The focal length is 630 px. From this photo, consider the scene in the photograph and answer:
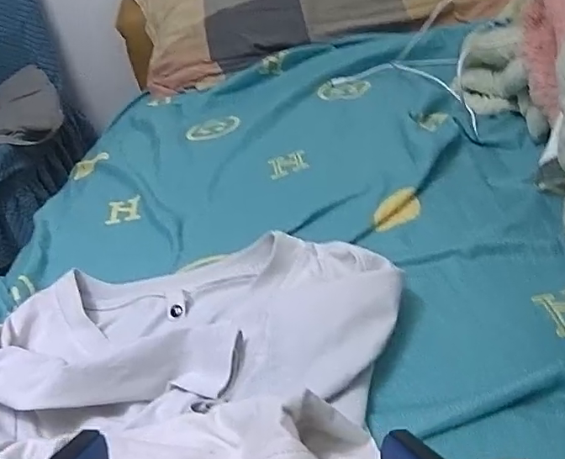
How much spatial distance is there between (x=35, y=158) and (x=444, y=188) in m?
0.818

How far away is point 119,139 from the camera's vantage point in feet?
3.015

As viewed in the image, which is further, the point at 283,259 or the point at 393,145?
the point at 393,145

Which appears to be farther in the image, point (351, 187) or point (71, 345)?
point (351, 187)

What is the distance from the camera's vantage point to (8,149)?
1.046 meters

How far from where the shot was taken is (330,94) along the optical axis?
32.89 inches

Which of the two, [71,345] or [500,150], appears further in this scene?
[500,150]

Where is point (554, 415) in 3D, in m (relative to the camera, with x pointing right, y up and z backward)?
(0.160, -0.104, -0.329)

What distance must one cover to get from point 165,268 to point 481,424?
1.064 feet

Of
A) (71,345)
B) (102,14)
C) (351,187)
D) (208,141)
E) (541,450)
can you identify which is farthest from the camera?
(102,14)

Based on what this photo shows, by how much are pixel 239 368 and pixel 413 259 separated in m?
0.171

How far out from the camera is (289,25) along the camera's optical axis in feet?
3.275

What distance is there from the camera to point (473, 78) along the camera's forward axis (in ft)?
2.545

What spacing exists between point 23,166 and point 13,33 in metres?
0.430

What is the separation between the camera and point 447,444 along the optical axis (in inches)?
12.65

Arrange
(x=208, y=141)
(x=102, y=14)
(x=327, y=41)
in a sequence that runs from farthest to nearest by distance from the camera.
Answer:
(x=102, y=14)
(x=327, y=41)
(x=208, y=141)

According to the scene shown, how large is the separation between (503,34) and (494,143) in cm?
15.4

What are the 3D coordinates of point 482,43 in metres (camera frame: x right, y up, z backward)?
(0.255, 0.241, -0.749)

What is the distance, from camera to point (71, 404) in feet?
1.191

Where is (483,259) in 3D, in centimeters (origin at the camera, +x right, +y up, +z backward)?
(15.6, -2.1, -46.7)

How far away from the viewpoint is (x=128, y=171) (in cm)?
76.6

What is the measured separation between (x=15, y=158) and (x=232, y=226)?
65.5cm

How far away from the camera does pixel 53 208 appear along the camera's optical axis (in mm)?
775
